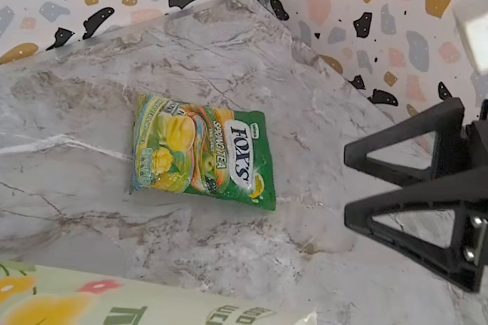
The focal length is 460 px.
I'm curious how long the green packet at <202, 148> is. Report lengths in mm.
159 millimeters
